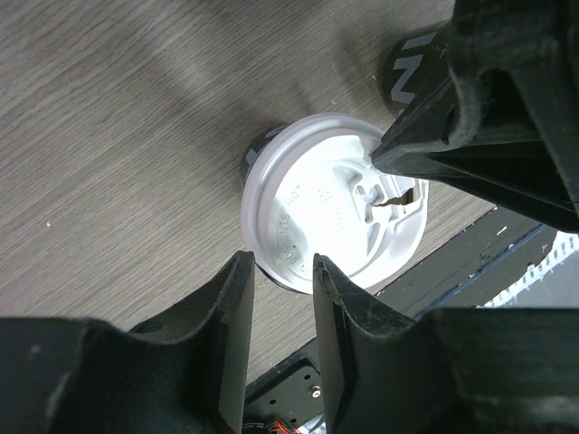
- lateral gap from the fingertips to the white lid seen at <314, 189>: 1.4 centimetres right
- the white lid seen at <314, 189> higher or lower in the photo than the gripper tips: higher
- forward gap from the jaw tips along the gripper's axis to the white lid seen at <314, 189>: 2.7 centimetres
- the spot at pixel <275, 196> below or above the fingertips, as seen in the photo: above
